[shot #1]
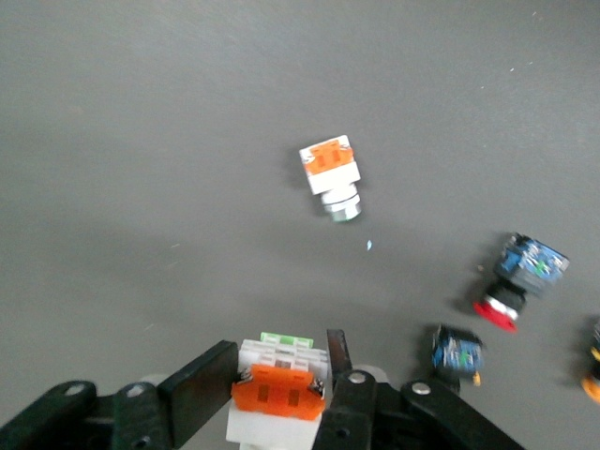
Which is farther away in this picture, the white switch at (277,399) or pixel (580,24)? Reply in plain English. The farther one is pixel (580,24).
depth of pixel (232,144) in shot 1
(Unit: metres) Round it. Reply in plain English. Roughly 0.29 meters.
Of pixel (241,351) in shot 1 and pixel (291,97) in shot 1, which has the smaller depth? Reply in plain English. Pixel (241,351) in shot 1 is in front.
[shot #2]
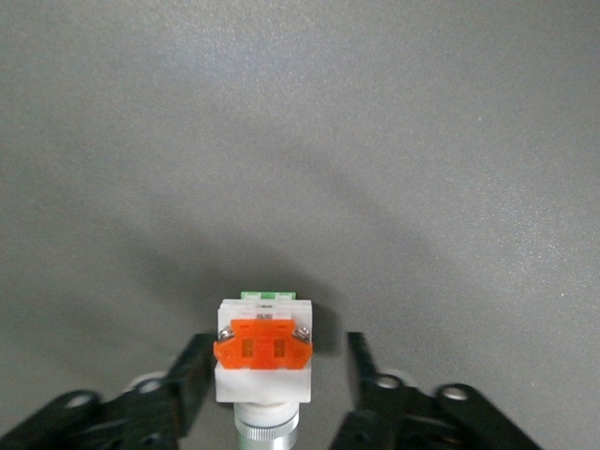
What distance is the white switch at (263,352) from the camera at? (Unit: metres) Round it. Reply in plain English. 0.13 meters from the camera.
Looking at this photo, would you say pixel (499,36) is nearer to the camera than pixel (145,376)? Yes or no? Yes
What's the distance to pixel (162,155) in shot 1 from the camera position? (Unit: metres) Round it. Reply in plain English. Close to 0.30 meters.
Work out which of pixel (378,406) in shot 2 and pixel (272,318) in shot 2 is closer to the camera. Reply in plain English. Pixel (378,406) in shot 2 is nearer the lens.
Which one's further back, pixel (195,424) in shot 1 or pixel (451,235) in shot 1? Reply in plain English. Pixel (451,235) in shot 1 is further away.
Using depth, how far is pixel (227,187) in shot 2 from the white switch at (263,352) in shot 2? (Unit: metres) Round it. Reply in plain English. Roughly 0.07 meters in a straight line.
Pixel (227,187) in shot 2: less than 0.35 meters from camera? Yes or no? Yes
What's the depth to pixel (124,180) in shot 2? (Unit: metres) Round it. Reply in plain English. I'd estimate 0.15 meters.
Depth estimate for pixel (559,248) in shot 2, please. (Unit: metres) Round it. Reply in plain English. Estimated at 0.16 meters.
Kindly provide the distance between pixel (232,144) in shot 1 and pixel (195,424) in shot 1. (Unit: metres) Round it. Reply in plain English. 0.24 meters
